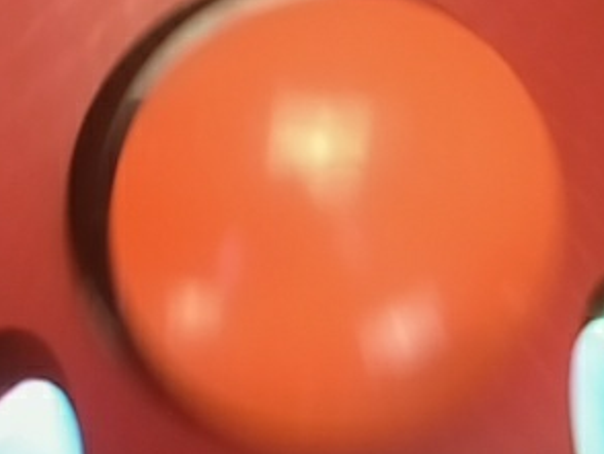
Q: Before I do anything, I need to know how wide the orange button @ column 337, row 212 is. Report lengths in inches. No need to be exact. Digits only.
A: 3
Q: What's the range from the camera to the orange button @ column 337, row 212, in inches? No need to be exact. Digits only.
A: 4
